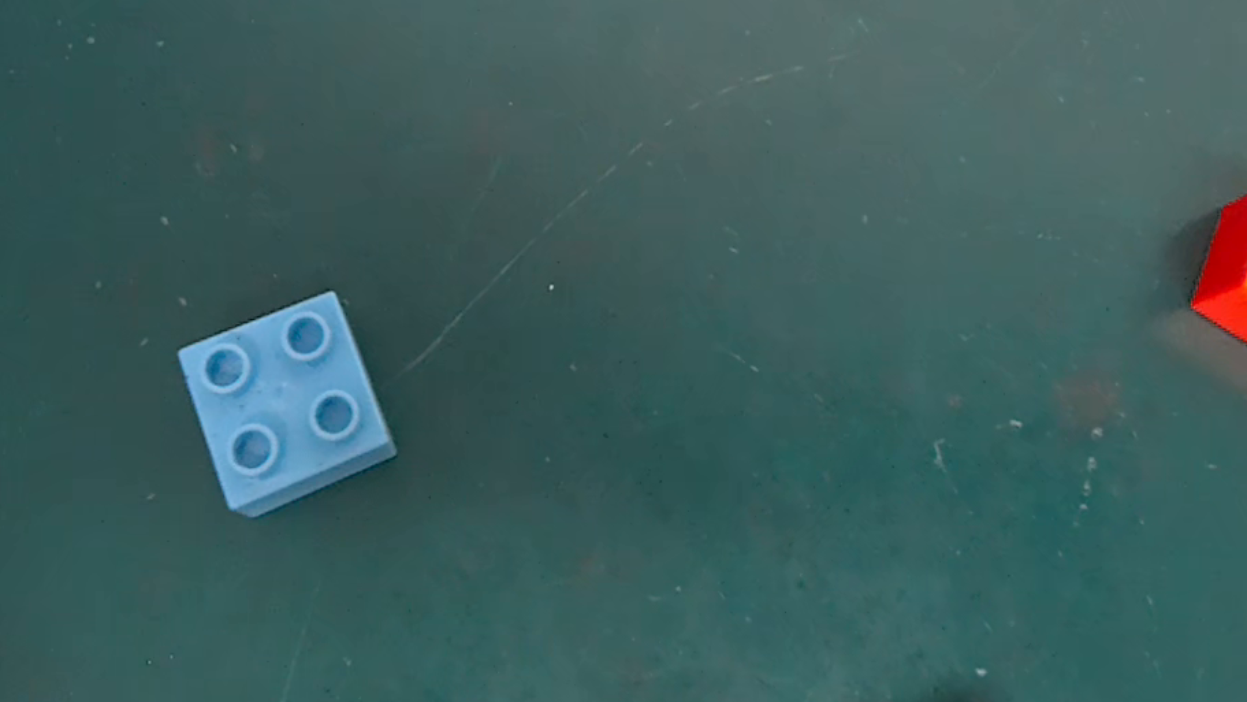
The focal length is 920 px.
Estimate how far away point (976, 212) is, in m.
0.234
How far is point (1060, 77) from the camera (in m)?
0.248
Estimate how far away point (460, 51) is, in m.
0.224
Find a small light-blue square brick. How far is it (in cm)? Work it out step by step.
Pixel: (280, 392)
Edges: (253, 322), (316, 489)
Apparent size = sqrt((316 - 253)^2 + (489 - 322)^2) = 178 px
Actual size ≈ 3.4 cm
Distance from the camera = focal length * actual size / apparent size = 920 * 3.4 / 178 = 17.6 cm
